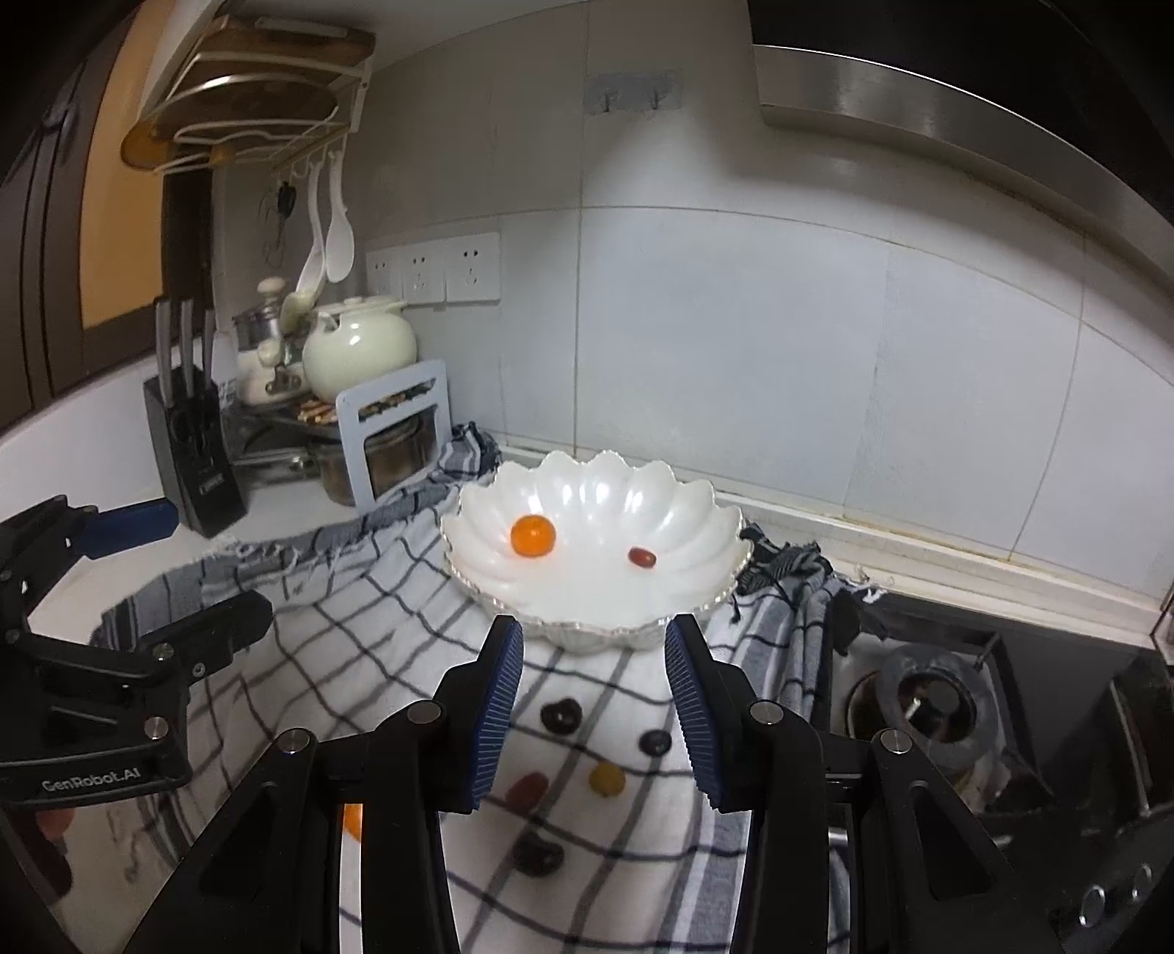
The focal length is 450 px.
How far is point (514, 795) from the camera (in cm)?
24.1
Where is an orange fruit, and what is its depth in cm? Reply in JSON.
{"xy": [532, 538], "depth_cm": 44.5}
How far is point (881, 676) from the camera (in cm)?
26.6
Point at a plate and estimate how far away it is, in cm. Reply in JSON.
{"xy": [585, 597], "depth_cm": 40.8}
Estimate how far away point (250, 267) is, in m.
0.512
